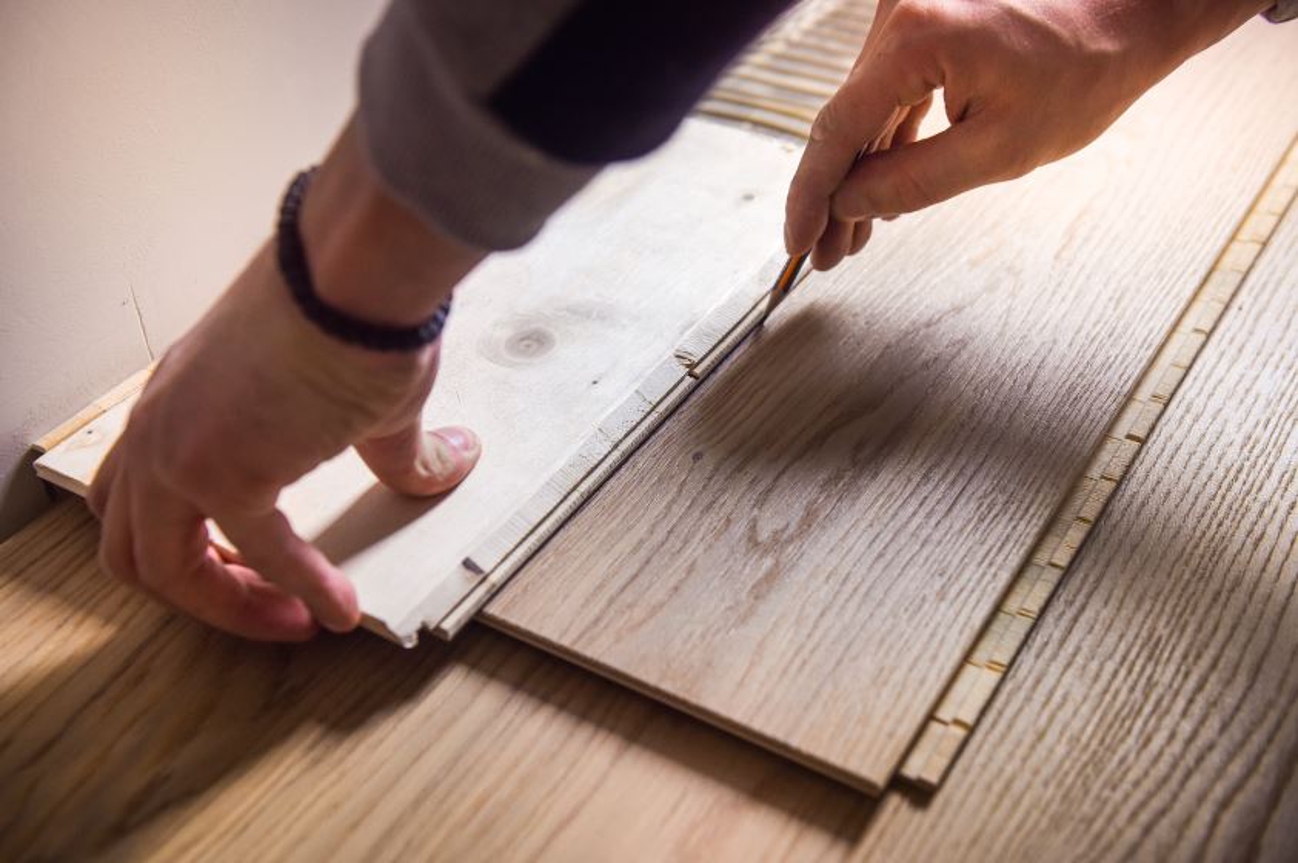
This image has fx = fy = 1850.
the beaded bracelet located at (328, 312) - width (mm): 70
